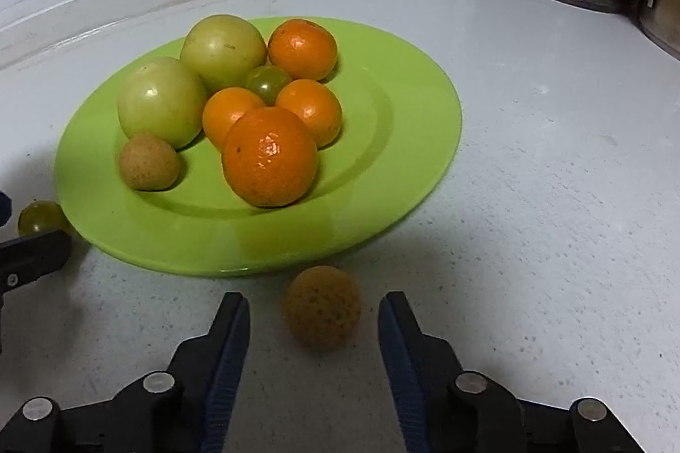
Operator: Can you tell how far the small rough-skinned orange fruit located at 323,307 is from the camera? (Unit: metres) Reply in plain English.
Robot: The camera is separated from the small rough-skinned orange fruit located at 323,307 by 0.13 metres.
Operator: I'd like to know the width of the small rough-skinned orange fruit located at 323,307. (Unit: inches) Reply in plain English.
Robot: The estimated width of the small rough-skinned orange fruit located at 323,307 is 1 inch.
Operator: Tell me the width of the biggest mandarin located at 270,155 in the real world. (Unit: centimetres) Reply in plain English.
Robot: Measured across, the biggest mandarin located at 270,155 comes to 4 centimetres.
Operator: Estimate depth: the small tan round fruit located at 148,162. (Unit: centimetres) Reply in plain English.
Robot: The small tan round fruit located at 148,162 is at a depth of 18 centimetres.
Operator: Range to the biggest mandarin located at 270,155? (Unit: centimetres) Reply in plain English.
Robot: The biggest mandarin located at 270,155 has a depth from the camera of 16 centimetres.
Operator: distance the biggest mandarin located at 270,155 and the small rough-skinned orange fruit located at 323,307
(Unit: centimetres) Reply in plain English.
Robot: The biggest mandarin located at 270,155 and the small rough-skinned orange fruit located at 323,307 are 6 centimetres apart.
